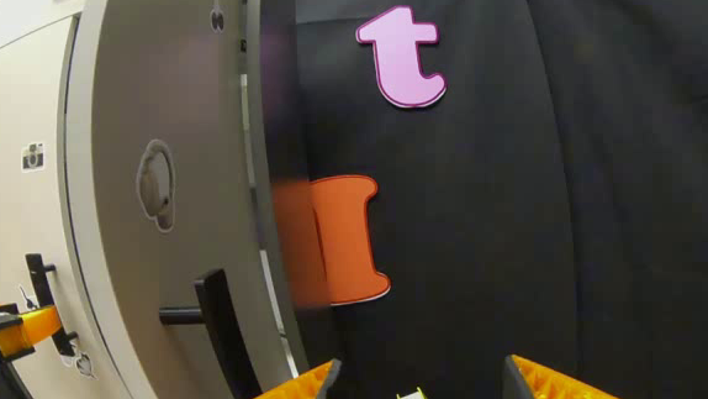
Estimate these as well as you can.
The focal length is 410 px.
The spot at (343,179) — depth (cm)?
Around 77.7 centimetres
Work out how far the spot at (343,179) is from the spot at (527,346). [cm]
Around 56.5 centimetres
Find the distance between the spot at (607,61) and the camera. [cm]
Around 66.0 centimetres
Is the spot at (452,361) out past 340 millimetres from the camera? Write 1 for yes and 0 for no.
1
